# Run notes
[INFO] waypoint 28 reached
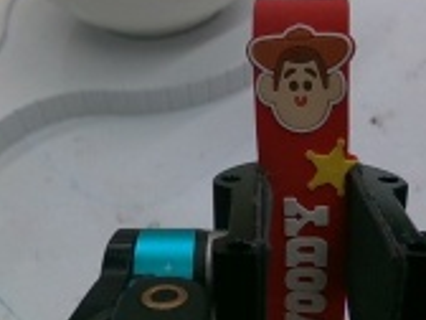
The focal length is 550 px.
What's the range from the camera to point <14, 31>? Depth: 30.7 centimetres.
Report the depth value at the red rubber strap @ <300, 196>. 9.8 centimetres from the camera.
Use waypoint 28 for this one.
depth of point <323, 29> The camera is 9.2 centimetres from point <323, 29>.
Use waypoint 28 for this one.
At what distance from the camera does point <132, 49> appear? Roughly 28.7 centimetres.
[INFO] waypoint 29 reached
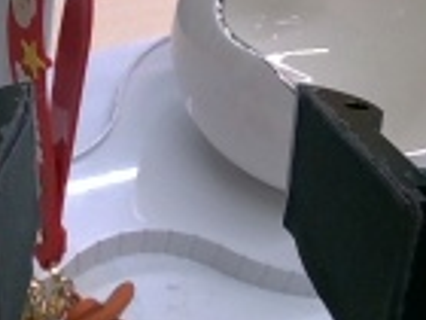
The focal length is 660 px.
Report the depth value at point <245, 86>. Somewhere near 24.6 centimetres.
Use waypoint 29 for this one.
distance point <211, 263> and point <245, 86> 7.9 centimetres
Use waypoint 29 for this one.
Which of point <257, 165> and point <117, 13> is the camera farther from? Point <117, 13>.
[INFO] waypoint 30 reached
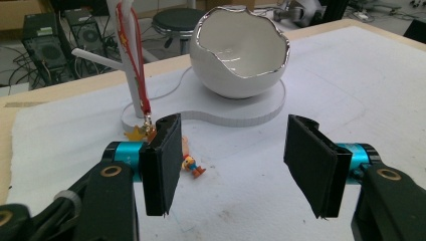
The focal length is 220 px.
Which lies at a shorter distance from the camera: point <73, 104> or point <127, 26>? Going with point <127, 26>.
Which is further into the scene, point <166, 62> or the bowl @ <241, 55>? Point <166, 62> is the farther one.
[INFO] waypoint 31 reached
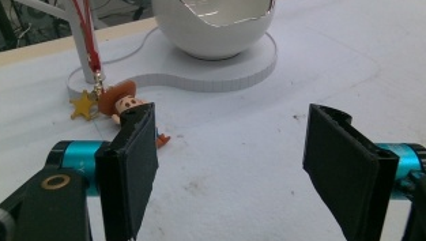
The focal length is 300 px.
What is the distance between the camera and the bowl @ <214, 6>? Depth: 36.7 centimetres.
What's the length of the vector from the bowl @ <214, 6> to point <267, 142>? roughly 19.9 centimetres
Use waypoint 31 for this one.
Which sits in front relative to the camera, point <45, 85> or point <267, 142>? Point <267, 142>, I think.
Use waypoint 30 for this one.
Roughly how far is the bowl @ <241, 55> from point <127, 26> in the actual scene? About 19.4 centimetres, straight-line.
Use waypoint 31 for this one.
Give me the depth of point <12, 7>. Depth: 129.8 centimetres.
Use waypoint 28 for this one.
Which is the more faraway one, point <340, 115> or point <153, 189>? Point <153, 189> is more distant.
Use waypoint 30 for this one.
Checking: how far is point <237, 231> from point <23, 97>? Looks like 38.5 centimetres.
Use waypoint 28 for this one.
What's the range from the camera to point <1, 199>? Estimated at 24.0 centimetres.
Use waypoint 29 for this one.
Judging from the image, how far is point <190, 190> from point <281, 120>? Around 6.3 centimetres, point to point.
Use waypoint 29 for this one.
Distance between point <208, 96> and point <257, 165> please roughly 3.4 centimetres
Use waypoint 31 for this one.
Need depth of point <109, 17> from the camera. Maybe 192.5 centimetres.
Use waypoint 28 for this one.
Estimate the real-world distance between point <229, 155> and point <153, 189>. Approximately 3.7 centimetres.
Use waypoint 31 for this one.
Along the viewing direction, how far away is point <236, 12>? Roughly 35.9 centimetres.
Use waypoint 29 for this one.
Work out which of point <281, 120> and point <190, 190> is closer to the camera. That would be point <281, 120>.
